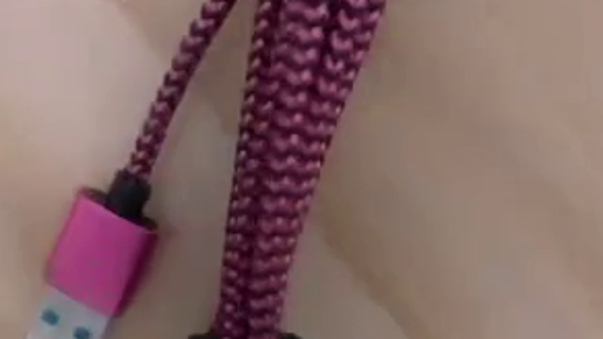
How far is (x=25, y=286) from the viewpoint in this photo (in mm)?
97

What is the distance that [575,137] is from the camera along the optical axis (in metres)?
0.095

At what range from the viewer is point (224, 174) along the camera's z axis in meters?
0.095

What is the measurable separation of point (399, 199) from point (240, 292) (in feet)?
0.083

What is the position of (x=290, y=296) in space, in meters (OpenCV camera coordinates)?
(-0.002, 0.018, 0.097)

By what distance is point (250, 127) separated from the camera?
89mm

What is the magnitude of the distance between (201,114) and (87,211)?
0.021 meters

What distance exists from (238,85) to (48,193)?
32 mm

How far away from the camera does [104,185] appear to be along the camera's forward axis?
0.095 m

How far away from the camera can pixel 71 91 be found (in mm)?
93

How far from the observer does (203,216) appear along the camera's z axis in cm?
9.6

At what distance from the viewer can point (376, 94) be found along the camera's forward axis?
94mm

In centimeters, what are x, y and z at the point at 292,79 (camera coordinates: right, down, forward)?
(-0.1, -1.1, 8.3)

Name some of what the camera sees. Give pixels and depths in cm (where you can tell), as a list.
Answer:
- pink USB plug (89, 273): 9.2 cm
- maroon-pink braided cable (302, 56)
